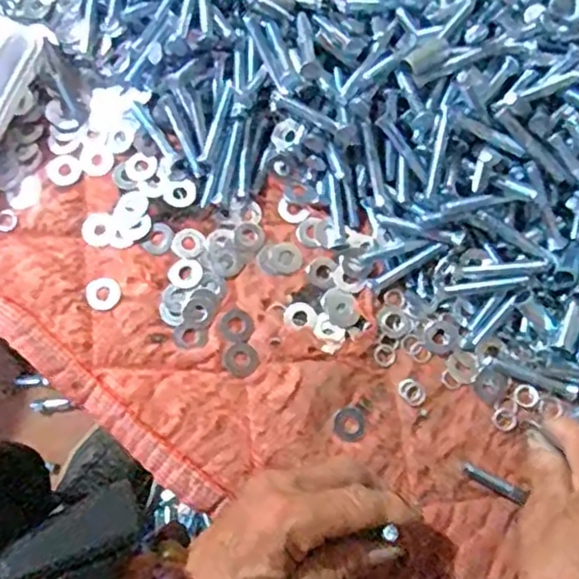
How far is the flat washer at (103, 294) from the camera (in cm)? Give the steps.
Opposite edges: (84, 294), (121, 294)
Physical span ≈ 2.4 cm
Span in pixels = 121 - 84 = 37 px
Focal length ≈ 650 px
Distance = focal length · physical span / span in pixels = 650 · 2.4 / 37 = 42.2 cm
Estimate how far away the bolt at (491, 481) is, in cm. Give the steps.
Opposite edges: (462, 466), (526, 500)
Physical span ≈ 4.6 cm
Span in pixels = √((526 - 462)² + (500 - 466)²) = 72 px
Distance = focal length · physical span / span in pixels = 650 · 4.6 / 72 = 41.5 cm
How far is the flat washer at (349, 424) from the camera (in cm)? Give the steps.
Opposite edges: (349, 406), (349, 442)
Physical span ≈ 2.3 cm
Span in pixels = 442 - 406 = 36 px
Distance = focal length · physical span / span in pixels = 650 · 2.3 / 36 = 41.5 cm
